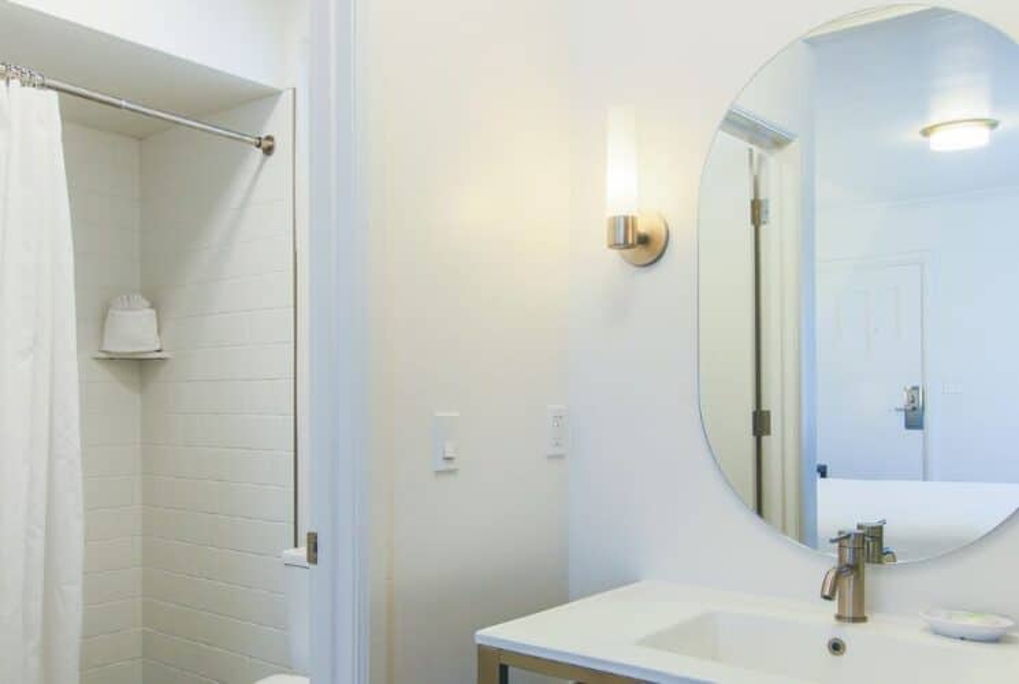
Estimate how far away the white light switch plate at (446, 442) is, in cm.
175.1
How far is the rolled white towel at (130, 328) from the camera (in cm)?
317.8
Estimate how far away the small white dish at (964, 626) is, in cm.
144.6
